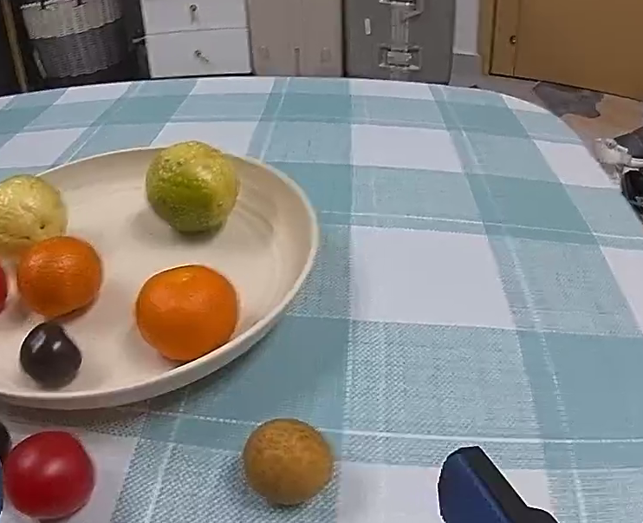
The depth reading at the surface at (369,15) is 1800 millimeters.
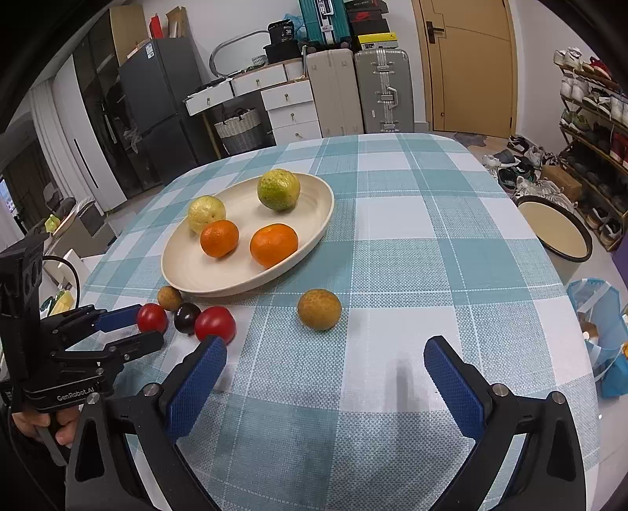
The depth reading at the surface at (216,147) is 2119 millimeters.
